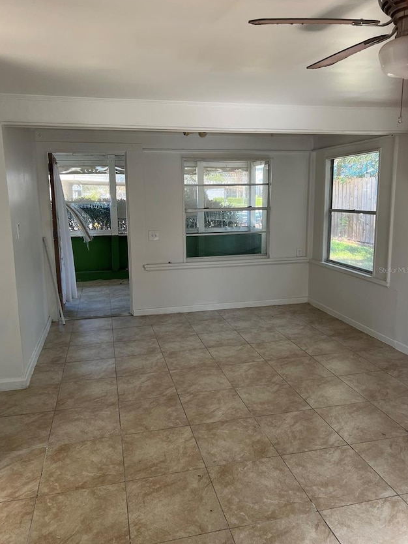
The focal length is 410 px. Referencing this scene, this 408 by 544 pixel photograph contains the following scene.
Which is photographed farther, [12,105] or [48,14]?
[12,105]

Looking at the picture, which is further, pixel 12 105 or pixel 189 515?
pixel 12 105

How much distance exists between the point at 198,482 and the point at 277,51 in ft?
7.78

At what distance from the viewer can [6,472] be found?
2.34m

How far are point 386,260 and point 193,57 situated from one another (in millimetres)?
2963

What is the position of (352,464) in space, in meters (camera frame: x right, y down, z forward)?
(0.87, 1.13, 2.39)

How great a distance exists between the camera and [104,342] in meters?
4.43

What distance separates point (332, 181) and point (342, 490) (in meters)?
3.91

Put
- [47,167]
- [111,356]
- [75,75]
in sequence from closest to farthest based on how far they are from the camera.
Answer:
[75,75] → [111,356] → [47,167]

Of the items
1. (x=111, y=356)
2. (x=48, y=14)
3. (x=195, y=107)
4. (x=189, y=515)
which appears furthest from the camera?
(x=111, y=356)

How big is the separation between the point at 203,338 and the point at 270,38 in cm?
316

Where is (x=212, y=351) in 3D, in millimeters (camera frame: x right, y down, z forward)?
(82, 807, 4110)

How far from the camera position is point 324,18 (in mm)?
1729

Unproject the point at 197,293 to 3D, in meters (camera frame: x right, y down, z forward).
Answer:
(-0.09, 0.29, 5.50)

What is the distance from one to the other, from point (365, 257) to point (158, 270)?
8.34 ft

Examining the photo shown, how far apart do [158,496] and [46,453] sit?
82cm

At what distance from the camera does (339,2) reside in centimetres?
162

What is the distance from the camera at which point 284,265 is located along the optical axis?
570 centimetres

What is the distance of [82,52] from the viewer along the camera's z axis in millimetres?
2121

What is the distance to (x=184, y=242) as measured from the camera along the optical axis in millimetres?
5365

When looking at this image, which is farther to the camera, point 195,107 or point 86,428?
point 195,107

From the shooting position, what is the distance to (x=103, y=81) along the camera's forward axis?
2.65m

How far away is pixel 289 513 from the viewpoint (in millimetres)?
2033
